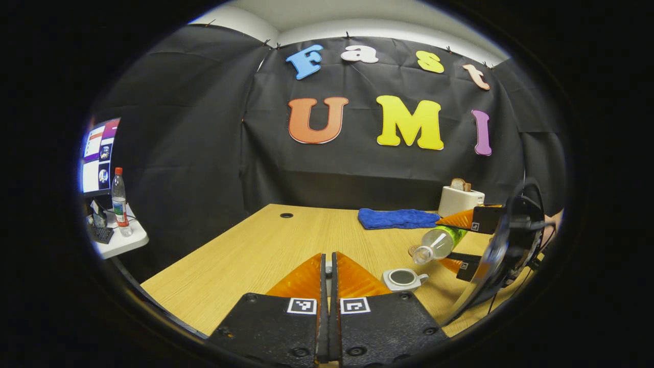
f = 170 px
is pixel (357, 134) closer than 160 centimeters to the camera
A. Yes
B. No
A. Yes

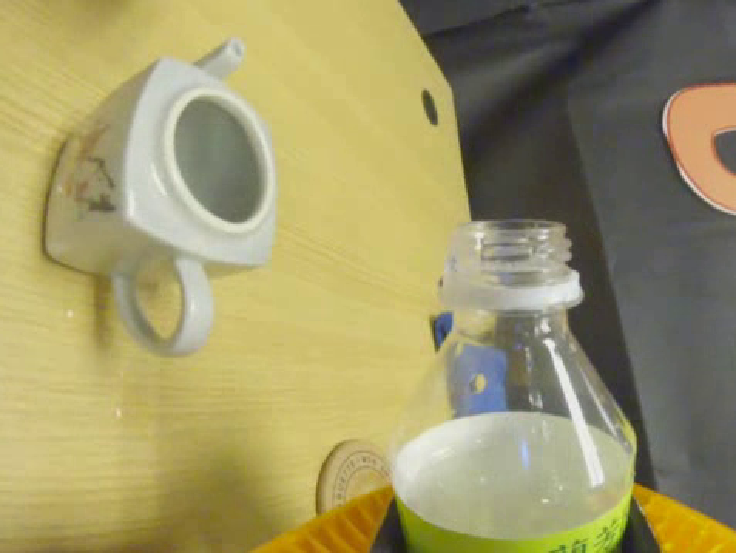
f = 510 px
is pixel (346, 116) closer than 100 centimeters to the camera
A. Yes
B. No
A. Yes

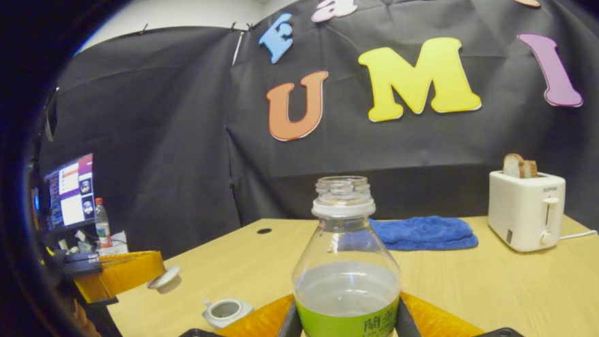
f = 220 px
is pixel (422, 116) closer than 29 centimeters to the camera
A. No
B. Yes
A. No

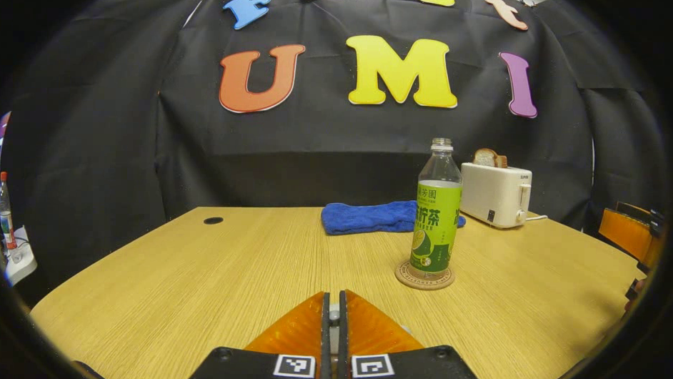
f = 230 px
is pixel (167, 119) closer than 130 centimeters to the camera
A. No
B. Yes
B. Yes

